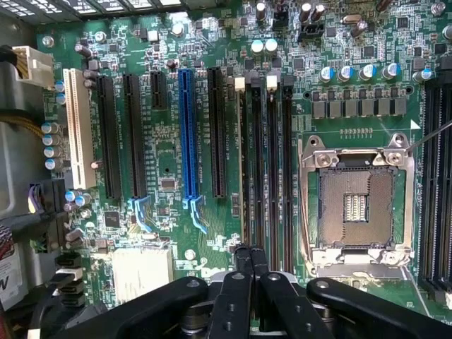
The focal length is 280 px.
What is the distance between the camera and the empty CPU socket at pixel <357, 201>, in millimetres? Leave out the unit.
193
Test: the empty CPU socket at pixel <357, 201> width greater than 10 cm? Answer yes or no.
no
